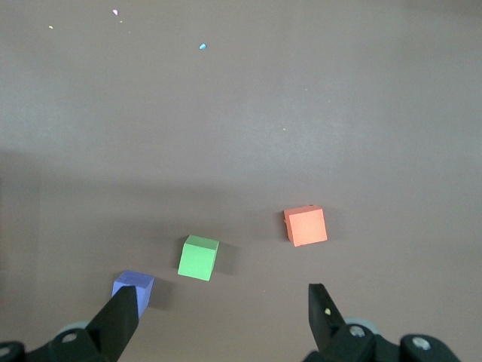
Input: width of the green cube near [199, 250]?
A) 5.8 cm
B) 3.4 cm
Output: A) 5.8 cm
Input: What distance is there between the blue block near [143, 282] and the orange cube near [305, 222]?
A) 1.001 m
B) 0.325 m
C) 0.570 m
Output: B) 0.325 m
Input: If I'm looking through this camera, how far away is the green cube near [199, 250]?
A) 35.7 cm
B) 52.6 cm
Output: B) 52.6 cm
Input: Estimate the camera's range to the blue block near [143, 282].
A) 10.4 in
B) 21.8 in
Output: B) 21.8 in
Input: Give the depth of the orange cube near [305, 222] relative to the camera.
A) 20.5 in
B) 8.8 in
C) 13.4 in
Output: A) 20.5 in
